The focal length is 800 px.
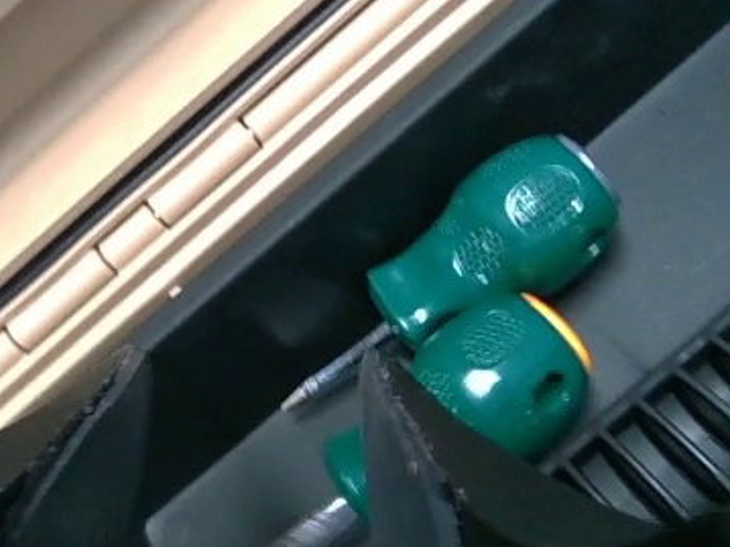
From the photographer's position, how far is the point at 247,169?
19.3 cm

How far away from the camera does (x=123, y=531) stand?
0.409 feet

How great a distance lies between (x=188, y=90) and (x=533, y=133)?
0.288 feet

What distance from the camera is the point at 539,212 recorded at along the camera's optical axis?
0.185m

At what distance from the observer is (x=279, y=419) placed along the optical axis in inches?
8.44

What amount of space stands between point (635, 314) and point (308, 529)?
0.309 ft

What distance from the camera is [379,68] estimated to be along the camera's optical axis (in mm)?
194

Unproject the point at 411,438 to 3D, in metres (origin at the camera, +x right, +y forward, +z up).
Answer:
(0.006, 0.102, -0.021)

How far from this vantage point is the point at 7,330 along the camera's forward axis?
19.4cm

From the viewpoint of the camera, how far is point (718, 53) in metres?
0.218

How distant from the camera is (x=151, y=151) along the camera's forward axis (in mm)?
194

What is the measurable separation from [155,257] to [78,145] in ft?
0.118

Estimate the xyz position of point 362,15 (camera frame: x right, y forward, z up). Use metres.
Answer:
(-0.001, 0.198, 0.064)

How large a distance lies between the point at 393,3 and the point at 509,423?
0.342ft

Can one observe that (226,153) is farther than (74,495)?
Yes

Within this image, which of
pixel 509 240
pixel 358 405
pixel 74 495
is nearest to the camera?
pixel 74 495

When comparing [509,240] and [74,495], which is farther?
[509,240]

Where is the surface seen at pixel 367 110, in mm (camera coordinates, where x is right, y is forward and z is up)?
(0, 190, 39)

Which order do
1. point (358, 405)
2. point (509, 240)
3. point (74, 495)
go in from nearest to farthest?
point (74, 495) → point (509, 240) → point (358, 405)

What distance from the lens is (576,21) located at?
7.73 inches

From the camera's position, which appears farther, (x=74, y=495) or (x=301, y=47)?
(x=301, y=47)

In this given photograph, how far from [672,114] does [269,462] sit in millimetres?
139

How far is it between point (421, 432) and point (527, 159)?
0.105 m
